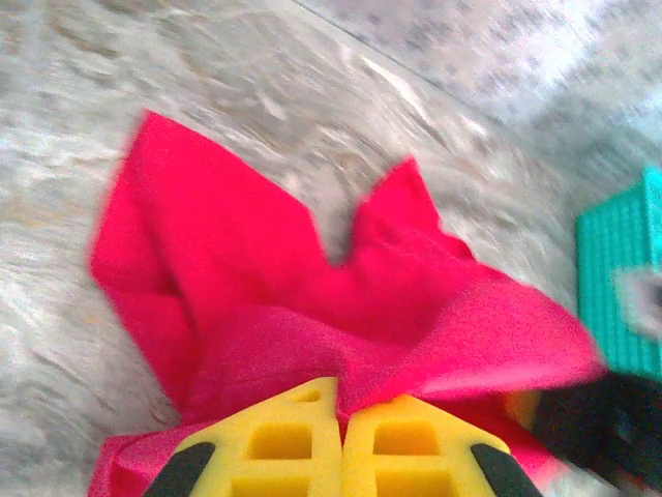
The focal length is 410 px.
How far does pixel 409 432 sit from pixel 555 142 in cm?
63.0

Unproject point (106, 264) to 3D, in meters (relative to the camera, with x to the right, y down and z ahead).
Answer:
(-0.144, 0.010, 0.252)

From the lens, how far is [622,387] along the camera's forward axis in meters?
0.225

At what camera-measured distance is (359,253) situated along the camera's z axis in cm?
33.3

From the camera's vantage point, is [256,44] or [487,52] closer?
[256,44]

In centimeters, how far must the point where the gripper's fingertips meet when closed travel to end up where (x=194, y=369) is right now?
18.5

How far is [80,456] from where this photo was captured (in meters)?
0.232

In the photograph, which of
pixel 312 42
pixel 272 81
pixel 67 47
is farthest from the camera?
pixel 312 42

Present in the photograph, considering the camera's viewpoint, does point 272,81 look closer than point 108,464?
No

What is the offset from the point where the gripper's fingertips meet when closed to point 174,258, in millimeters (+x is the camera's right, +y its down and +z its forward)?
(-107, -29, 171)

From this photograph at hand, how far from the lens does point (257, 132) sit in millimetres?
332

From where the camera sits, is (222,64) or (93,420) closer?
(93,420)

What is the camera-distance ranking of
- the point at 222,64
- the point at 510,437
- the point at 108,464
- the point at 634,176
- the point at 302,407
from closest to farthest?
1. the point at 302,407
2. the point at 108,464
3. the point at 510,437
4. the point at 222,64
5. the point at 634,176

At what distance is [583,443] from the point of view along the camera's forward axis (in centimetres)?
22.5

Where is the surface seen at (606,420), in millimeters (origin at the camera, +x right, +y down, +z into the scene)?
(153, 97, 227)

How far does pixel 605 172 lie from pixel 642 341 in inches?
12.44

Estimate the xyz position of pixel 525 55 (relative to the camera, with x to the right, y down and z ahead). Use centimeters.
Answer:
(20.7, -21.1, 43.7)

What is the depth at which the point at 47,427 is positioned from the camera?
0.741ft

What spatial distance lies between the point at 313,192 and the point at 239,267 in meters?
0.104

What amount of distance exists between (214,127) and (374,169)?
157 mm

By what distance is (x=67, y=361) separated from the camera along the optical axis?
0.776 feet

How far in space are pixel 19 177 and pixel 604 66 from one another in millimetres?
548

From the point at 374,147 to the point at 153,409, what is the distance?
293 mm

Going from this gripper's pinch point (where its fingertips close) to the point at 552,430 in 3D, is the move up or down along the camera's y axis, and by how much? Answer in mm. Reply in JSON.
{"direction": "down", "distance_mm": 71}

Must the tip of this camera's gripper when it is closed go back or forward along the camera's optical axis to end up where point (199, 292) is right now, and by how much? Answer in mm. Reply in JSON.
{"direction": "forward", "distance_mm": 171}

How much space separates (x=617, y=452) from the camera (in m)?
0.210

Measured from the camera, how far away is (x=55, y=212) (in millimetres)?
246
